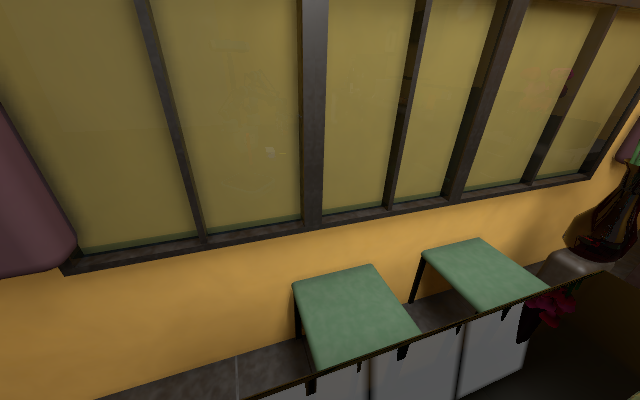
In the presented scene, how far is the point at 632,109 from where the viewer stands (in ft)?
4.787

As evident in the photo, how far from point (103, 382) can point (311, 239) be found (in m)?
1.262

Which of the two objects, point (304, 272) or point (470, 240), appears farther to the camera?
point (470, 240)

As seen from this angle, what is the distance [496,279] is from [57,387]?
2268 millimetres

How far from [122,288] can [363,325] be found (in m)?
1.039

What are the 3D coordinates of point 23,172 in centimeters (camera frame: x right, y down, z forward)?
(-78.8, -7.3, 65.2)

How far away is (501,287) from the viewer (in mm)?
1321

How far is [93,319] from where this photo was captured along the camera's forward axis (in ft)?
3.413

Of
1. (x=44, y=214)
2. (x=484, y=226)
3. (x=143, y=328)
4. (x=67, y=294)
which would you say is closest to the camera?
(x=44, y=214)

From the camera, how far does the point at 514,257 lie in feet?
6.660

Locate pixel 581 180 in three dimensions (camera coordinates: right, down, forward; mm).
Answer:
(1766, -132, 1656)

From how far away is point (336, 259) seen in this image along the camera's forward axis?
1.349m

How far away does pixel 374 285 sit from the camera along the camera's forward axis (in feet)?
4.309

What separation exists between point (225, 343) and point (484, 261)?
159.8 cm

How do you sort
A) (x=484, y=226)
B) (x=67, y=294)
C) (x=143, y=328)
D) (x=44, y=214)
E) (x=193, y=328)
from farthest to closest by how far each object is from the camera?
(x=484, y=226) → (x=193, y=328) → (x=143, y=328) → (x=67, y=294) → (x=44, y=214)

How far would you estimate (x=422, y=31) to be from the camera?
0.855m

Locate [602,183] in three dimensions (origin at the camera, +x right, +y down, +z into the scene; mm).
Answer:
(2207, -129, 1916)

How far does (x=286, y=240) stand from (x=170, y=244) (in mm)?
476

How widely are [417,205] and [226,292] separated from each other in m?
1.057

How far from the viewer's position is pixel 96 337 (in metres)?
1.088

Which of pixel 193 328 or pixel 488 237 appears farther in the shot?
pixel 488 237

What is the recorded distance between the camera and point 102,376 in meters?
1.205

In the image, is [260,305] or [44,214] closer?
[44,214]
